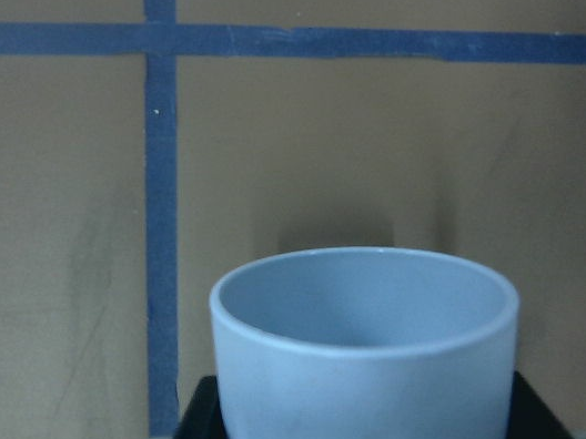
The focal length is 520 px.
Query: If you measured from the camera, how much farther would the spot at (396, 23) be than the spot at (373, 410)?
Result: 7.0 cm
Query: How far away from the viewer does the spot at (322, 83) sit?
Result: 16.7 cm
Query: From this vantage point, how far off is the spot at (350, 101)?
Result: 16.8 cm
